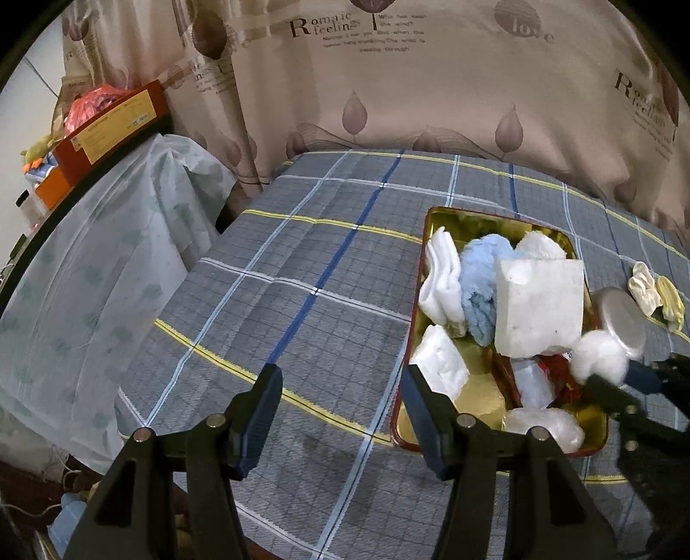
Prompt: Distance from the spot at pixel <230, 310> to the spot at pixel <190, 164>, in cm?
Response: around 59.5cm

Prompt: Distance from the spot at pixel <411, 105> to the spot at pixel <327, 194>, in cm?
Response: around 23.6cm

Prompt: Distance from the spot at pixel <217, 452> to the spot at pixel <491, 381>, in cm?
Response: around 21.0cm

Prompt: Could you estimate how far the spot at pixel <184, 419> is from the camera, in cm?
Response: around 20.2cm

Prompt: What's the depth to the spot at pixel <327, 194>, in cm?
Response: around 38.3cm

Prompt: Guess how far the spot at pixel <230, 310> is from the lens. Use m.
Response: around 0.276m

